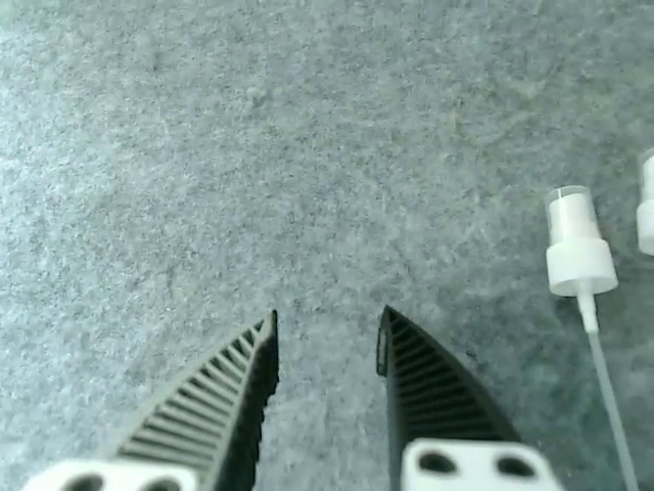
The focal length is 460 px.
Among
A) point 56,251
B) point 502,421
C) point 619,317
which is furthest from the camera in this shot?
point 56,251

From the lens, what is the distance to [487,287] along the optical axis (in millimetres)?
178

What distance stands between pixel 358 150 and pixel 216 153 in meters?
0.068

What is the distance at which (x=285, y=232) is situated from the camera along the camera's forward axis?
0.202 meters

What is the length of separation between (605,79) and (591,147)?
0.031m

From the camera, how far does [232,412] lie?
0.090 meters

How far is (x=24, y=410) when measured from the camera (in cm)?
20.6

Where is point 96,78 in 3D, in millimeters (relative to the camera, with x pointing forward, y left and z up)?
(249, 123, 92)

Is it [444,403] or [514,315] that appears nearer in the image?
[444,403]

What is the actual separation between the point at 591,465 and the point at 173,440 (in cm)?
14.3

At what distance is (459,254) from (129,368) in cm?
14.8

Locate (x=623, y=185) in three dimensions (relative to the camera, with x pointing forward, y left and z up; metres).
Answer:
(0.178, -0.115, 0.024)

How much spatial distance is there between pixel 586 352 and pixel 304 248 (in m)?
0.114

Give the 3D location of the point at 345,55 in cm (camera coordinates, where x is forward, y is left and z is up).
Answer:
(22.0, -1.0, 9.2)

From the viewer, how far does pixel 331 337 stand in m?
0.185

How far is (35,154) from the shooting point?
0.243 metres

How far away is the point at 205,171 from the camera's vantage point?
21.9 cm

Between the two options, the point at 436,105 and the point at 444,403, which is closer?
the point at 444,403

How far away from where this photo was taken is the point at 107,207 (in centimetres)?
22.5

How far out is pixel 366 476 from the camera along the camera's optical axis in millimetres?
170

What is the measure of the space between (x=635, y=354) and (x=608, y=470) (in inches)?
1.59

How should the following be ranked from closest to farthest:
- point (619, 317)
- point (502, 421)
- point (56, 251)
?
point (502, 421)
point (619, 317)
point (56, 251)

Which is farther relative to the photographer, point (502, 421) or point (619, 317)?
point (619, 317)
